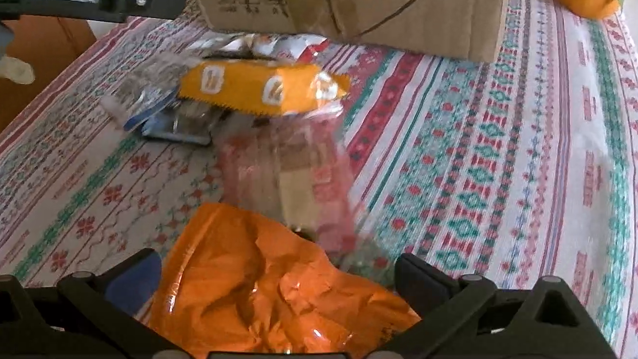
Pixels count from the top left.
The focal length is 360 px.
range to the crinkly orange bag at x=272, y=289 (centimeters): 12.1
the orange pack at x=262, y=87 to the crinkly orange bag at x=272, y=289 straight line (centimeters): 9.4
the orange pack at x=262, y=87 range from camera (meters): 0.168
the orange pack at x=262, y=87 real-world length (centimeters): 10.0
